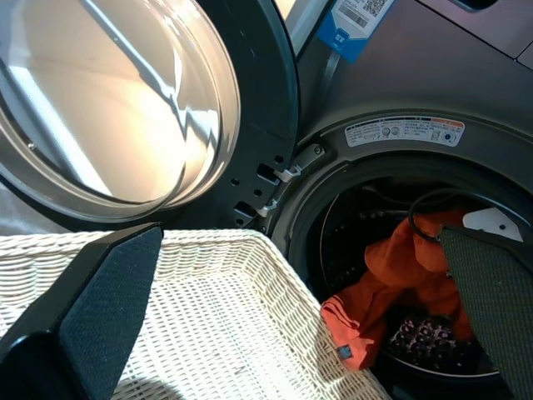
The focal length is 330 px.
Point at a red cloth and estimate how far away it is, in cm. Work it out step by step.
Pixel: (408, 266)
Edge pixels: (325, 320), (446, 276)
Apparent span = √((446 - 325)² + (320 - 276)²) = 129 px
Physical span ≈ 15.8 cm
Depth = focal length × physical span / apparent span = 330 × 15.8 / 129 = 40.4 cm
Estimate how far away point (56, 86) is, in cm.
33.5
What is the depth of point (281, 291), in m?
0.451
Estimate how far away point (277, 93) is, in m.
0.341
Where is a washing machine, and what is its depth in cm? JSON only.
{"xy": [225, 114], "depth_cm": 35.2}
